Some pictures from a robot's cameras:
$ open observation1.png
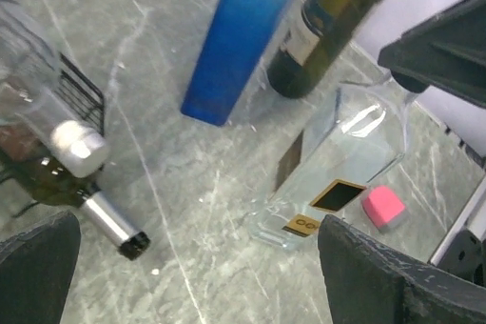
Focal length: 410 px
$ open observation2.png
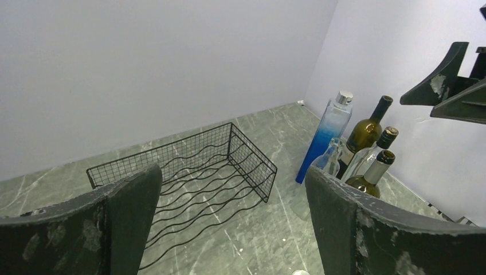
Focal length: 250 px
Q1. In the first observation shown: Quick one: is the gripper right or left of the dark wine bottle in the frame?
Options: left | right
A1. right

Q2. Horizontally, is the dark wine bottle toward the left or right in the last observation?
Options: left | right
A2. right

